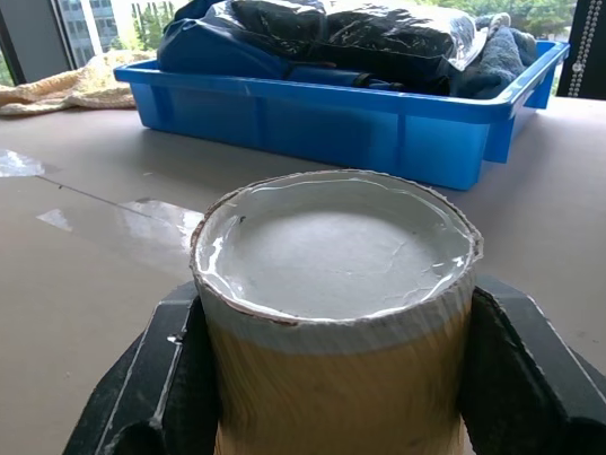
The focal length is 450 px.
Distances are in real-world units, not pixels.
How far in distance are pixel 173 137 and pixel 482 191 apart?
0.966ft

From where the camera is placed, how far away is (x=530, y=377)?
6.2 cm

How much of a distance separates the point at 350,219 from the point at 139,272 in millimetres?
168

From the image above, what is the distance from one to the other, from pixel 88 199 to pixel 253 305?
0.292 m

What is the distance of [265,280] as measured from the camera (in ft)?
0.248

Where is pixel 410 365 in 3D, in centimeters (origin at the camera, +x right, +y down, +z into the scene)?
(1.6, 2.1, 6.8)

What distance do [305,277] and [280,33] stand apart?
0.342 metres

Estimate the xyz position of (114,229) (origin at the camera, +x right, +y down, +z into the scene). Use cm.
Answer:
(-11.8, 0.2, 27.5)

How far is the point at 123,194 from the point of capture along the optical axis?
32.1 centimetres

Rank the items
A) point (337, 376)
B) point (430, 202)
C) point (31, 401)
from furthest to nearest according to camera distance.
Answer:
point (31, 401), point (430, 202), point (337, 376)

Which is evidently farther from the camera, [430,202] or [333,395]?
[430,202]

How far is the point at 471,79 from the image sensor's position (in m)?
0.327

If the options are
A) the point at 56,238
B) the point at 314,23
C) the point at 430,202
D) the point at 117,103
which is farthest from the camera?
the point at 117,103

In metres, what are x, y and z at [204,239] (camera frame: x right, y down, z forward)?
(-0.019, 0.002, 0.085)

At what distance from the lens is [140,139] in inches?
17.23

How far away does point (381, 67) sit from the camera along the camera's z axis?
13.45 inches

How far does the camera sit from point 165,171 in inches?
14.09

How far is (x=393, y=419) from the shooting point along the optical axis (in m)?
0.070

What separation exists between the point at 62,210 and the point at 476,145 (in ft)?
0.908

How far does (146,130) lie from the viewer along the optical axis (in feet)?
1.531

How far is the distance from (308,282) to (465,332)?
29 millimetres

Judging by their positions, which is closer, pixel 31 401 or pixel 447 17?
pixel 31 401

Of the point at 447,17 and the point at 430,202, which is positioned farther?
the point at 447,17
